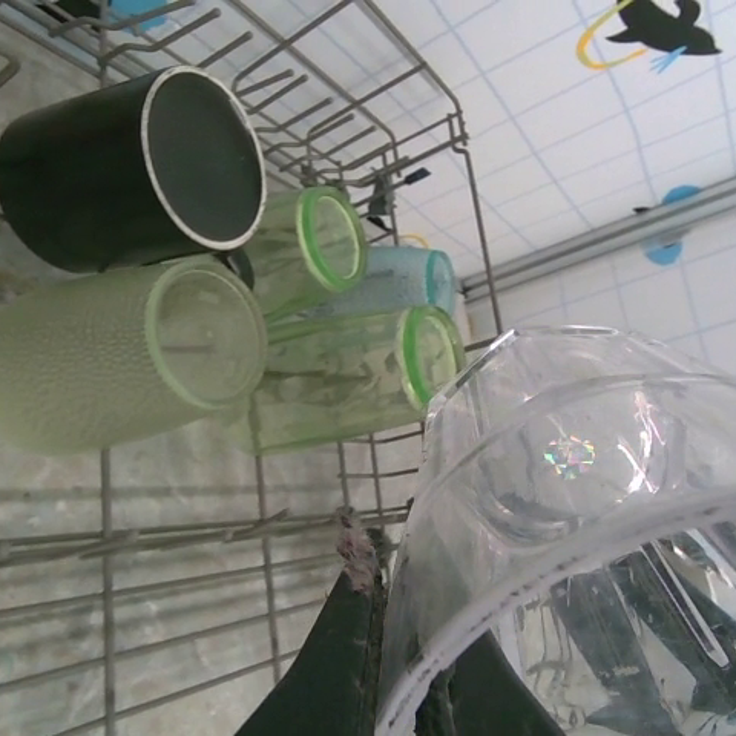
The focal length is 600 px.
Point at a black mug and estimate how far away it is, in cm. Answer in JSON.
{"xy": [137, 172], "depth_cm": 23.8}
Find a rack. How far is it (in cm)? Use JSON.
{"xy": [324, 131], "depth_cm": 54.6}
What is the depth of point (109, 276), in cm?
23.1
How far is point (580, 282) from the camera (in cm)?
85.6
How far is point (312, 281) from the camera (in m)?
0.347
